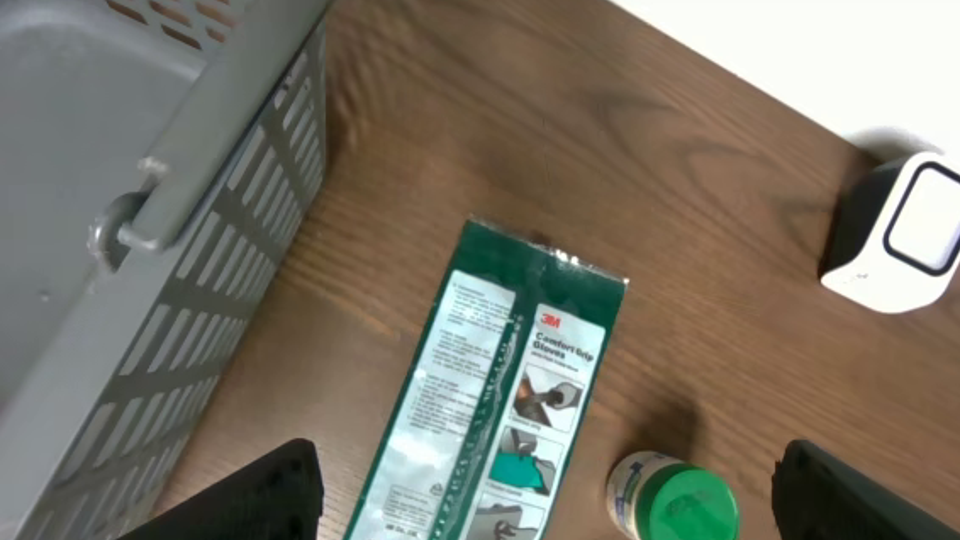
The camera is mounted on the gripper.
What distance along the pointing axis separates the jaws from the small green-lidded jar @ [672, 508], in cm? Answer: 18 cm.
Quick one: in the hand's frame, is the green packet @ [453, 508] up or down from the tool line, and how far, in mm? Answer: Down 246 mm.
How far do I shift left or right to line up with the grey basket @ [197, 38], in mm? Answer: Left 230 mm.
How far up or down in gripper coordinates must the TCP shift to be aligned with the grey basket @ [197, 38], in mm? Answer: Up 54 mm.
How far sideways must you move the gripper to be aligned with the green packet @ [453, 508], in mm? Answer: Left 65 mm.
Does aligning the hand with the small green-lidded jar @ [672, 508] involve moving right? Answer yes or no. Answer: Yes.
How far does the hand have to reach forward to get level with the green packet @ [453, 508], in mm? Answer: 204 mm.
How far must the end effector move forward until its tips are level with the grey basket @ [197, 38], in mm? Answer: 319 mm.
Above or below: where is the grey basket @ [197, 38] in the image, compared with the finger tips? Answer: Above.
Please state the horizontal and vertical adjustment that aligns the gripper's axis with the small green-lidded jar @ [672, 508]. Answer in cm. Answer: Right 8 cm, down 22 cm.
